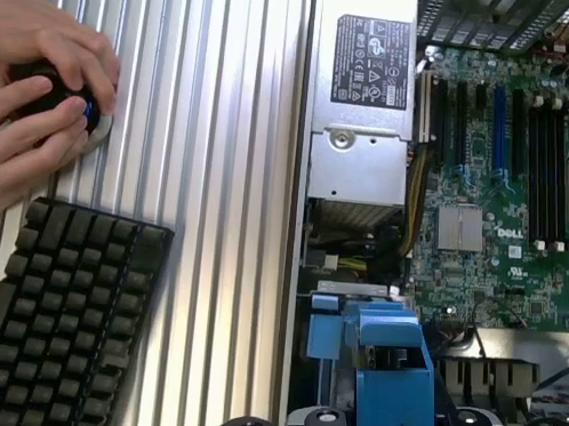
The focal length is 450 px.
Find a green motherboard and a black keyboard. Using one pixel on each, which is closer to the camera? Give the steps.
Green motherboard: at (493, 266), depth: about 43.4 cm
Black keyboard: at (69, 306), depth: about 37.5 cm
Depths: 37.5 < 43.4
Closer: black keyboard
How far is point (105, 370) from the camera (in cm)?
37.6
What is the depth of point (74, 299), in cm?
37.6
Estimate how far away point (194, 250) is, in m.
0.431
